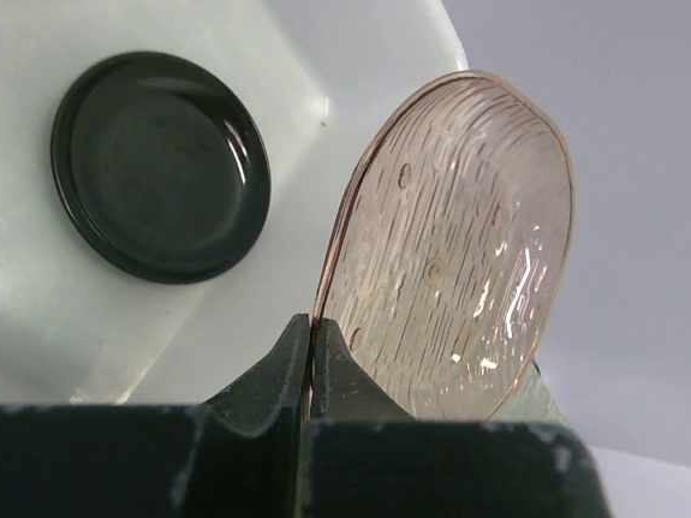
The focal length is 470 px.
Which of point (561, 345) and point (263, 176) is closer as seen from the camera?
point (263, 176)

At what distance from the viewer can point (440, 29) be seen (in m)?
0.35

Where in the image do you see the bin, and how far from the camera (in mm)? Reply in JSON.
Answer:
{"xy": [25, 329], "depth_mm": 258}

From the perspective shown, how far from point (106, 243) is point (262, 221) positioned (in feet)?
0.37

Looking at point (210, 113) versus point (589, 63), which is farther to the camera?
point (589, 63)

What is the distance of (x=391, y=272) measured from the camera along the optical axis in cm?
18.2

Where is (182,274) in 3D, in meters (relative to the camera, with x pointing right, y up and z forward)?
(-0.107, -0.010, 0.307)

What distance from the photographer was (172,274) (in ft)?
0.99

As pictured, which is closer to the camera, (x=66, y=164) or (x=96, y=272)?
(x=66, y=164)

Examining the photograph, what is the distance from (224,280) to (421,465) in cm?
32.9

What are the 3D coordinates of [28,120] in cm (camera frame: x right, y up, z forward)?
(-17.9, 7.8, 26.2)

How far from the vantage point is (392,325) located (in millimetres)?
187

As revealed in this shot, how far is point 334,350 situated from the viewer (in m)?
0.11

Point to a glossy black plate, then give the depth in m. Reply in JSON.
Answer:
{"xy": [159, 167], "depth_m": 0.309}

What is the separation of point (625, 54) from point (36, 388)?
0.47 m

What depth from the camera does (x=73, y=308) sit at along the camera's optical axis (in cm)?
27.6

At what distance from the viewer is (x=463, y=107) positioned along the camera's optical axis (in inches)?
6.90

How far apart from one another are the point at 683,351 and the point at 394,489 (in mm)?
742

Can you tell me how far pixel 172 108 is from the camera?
316mm
